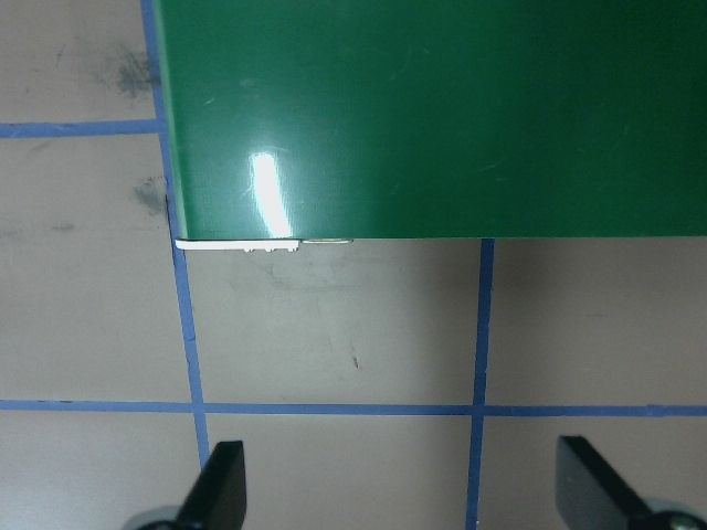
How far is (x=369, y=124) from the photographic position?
1.001 ft

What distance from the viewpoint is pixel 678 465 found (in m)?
0.439

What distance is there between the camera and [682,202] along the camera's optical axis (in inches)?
12.12

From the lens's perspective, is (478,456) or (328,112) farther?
(478,456)

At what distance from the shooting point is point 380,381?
1.411 feet

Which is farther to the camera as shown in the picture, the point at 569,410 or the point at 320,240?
the point at 569,410

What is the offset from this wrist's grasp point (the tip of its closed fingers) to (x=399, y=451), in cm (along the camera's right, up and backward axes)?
(2.4, -10.6, -28.8)

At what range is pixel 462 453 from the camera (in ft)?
1.463

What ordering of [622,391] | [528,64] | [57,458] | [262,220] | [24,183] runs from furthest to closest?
[57,458] → [622,391] → [24,183] → [262,220] → [528,64]

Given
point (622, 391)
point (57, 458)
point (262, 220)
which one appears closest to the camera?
point (262, 220)

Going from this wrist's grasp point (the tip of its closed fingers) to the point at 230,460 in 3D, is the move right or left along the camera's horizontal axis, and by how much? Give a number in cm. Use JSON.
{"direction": "left", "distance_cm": 4.5}

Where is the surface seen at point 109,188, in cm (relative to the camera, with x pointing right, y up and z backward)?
(-19.1, 5.8, -39.3)

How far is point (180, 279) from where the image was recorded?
0.412 meters

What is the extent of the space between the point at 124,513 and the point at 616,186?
0.504 meters

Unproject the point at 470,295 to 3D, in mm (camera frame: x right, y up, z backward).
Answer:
(88, -25, -405)

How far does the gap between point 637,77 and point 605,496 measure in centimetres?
25.9

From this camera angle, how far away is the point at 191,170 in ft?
1.043

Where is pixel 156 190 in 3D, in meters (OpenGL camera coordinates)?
(-0.155, 0.057, -0.392)

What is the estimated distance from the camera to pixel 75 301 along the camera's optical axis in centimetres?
42.2

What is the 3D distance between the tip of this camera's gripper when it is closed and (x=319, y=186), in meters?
0.192

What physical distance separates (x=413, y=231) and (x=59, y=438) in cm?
38.2

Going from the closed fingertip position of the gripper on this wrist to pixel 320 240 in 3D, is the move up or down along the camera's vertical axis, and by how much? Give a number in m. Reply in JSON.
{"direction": "up", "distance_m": 0.074}

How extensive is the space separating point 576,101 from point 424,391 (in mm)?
253

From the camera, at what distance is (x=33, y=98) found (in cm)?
37.6

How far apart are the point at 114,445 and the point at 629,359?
1.480 ft

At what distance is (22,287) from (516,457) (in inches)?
17.39

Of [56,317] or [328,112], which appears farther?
[56,317]
